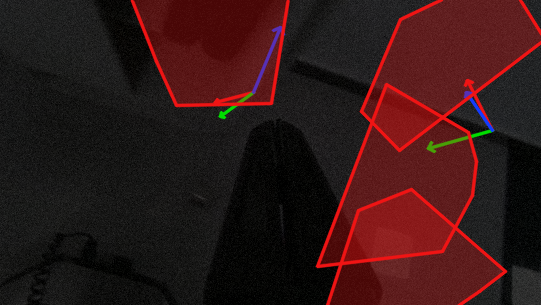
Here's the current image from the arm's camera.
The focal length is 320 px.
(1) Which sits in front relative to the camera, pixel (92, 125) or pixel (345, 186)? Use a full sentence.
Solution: Out of pixel (92, 125) and pixel (345, 186), closest to the camera is pixel (92, 125).
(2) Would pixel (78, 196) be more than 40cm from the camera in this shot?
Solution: yep
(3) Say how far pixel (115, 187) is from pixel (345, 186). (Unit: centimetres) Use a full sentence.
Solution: The straight-line distance between pixel (115, 187) and pixel (345, 186) is 68.7cm.
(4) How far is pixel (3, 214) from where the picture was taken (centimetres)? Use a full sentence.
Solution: Relative to the camera, pixel (3, 214) sits at a depth of 77.2cm.
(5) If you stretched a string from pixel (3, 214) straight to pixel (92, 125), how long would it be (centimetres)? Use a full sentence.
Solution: The real-world distance between pixel (3, 214) and pixel (92, 125) is approximately 31.0cm.
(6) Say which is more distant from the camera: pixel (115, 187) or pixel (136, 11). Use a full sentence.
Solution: Between pixel (115, 187) and pixel (136, 11), the one lying at greater depth is pixel (115, 187).
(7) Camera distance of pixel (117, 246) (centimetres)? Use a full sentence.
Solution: In camera coordinates, pixel (117, 246) has a depth of 83.0cm.
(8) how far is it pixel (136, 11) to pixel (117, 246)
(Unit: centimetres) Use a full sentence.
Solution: The segment joining pixel (136, 11) and pixel (117, 246) has a length of 59.1cm.
